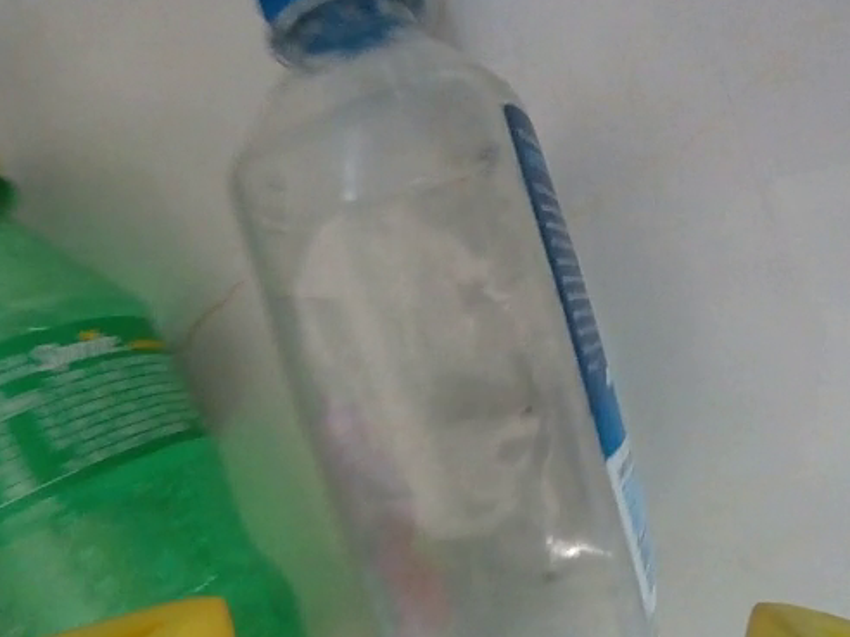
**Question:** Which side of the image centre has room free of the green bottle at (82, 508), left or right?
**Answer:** right

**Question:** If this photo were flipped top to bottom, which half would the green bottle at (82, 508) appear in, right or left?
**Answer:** left

